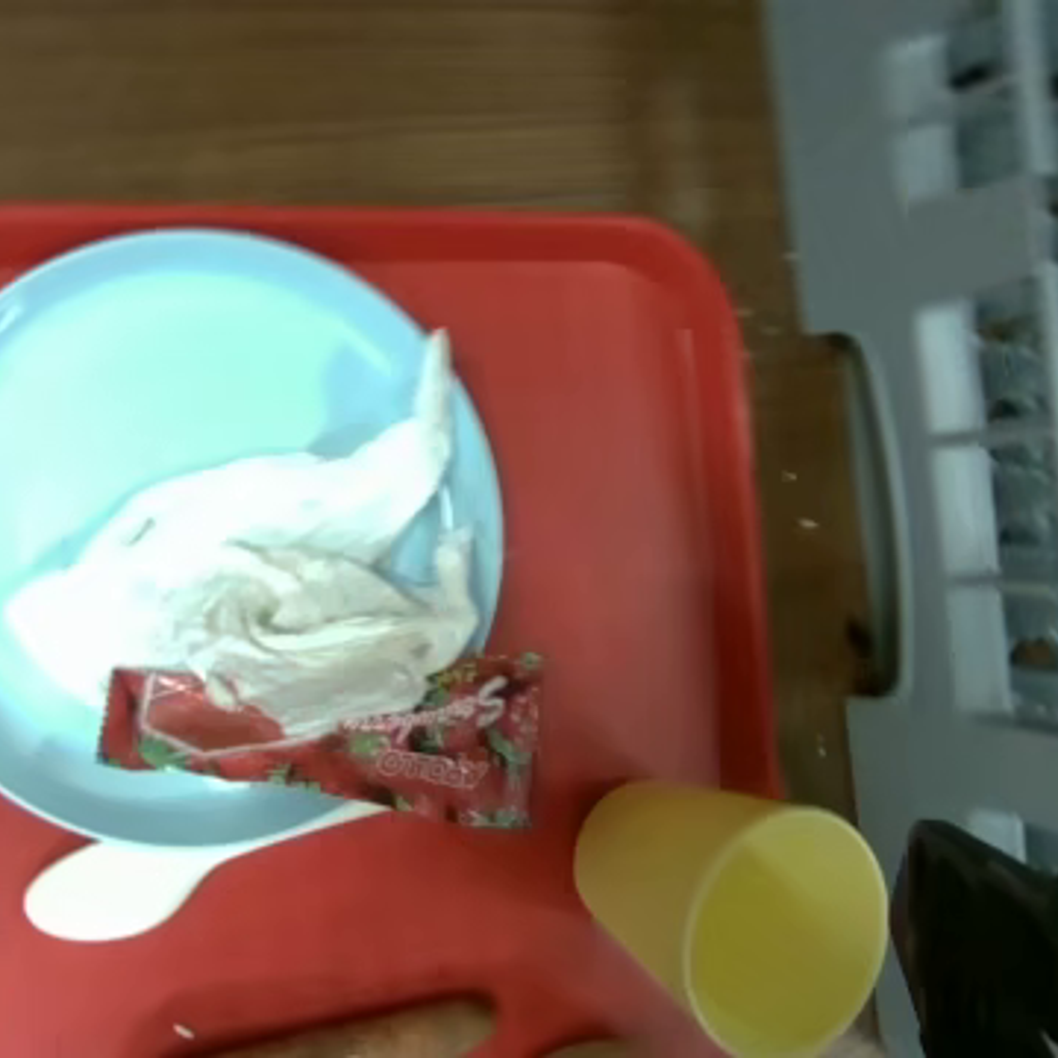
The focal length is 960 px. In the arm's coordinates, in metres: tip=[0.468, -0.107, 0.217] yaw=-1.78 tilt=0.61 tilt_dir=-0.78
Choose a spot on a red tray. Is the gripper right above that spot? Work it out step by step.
Red tray: pixel (389, 912)
Going straight down, the gripper lands at: (195, 670)
Gap right in the image ≈ 0.067 m
Gap up in the image ≈ -0.086 m
Image right, in the arm's axes = (cos(yaw), sin(yaw)) = (cos(-1.78), sin(-1.78)) = (-0.208, -0.978)
Image up, in the arm's axes = (-sin(yaw), cos(yaw)) = (0.978, -0.208)
Move = gap right × image right + gap up × image up = 0.067 × (-0.208, -0.978) + (-0.086) × (0.978, -0.208) = (-0.098, -0.048) m
Goal = tip + move = (0.468, -0.107) + (-0.098, -0.048) = (0.370, -0.155) m
Distance to move = √((-0.098)² + (-0.048)²) = 0.109 m
Lined up (within 0.02 m)? 0.109 ≥ 0.02, so no
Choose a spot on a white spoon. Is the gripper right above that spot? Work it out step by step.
White spoon: pixel (116, 886)
Going straight down, the gripper lands at: (195, 670)
Gap right in the image ≈ -0.022 m
Gap up in the image ≈ -0.065 m
Image right, in the arm's axes = (cos(yaw), sin(yaw)) = (cos(-1.78), sin(-1.78)) = (-0.208, -0.978)
Image up, in the arm's axes = (-sin(yaw), cos(yaw)) = (0.978, -0.208)
Move = gap right × image right + gap up × image up = -0.022 × (-0.208, -0.978) + (-0.065) × (0.978, -0.208) = (-0.059, 0.035) m
Goal = tip + move = (0.468, -0.107) + (-0.059, 0.035) = (0.409, -0.072) m
Distance to move = √((-0.059)² + 0.035²) = 0.069 m
Lined up (within 0.02 m)? 0.069 ≥ 0.02, so no
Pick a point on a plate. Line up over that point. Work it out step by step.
Plate: pixel (186, 351)
Going straight down, the gripper lands at: (195, 670)
Gap right in the image ≈ -0.004 m
Gap up in the image ≈ 0.098 m
Image right, in the arm's axes = (cos(yaw), sin(yaw)) = (cos(-1.78), sin(-1.78)) = (-0.208, -0.978)
Image up, in the arm's axes = (-sin(yaw), cos(yaw)) = (0.978, -0.208)
Move = gap right × image right + gap up × image up = -0.004 × (-0.208, -0.978) + 0.098 × (0.978, -0.208) = (0.097, -0.016) m
Goal = tip + move = (0.468, -0.107) + (0.097, -0.016) = (0.565, -0.123) m
Distance to move = √(0.097² + (-0.016)²) = 0.098 m
Already lined up (within 0.02 m)? 0.098 ≥ 0.02, so no
